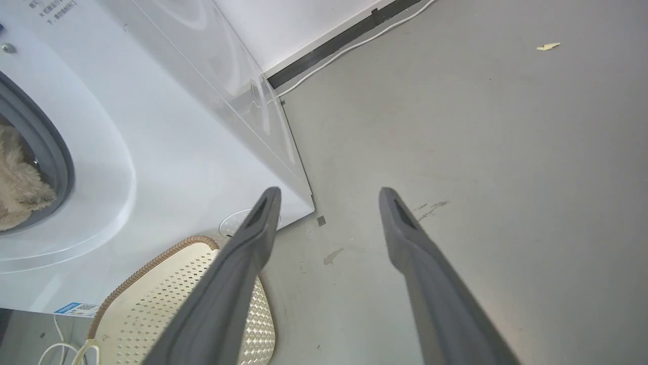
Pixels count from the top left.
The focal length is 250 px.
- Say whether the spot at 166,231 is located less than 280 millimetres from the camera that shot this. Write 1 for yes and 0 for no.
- 0
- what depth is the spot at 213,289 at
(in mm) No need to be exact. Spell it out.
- Sixty-four millimetres
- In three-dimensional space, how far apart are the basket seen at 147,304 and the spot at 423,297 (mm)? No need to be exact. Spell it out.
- Five hundred eighty-nine millimetres
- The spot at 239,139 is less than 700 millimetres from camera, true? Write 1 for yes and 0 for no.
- 1
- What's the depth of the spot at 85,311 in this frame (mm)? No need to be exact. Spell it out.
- Five hundred thirty-two millimetres
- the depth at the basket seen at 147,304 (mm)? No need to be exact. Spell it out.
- Four hundred seventy-three millimetres
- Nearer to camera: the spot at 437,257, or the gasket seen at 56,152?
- The spot at 437,257
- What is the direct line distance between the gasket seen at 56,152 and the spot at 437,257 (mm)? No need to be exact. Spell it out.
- Four hundred two millimetres
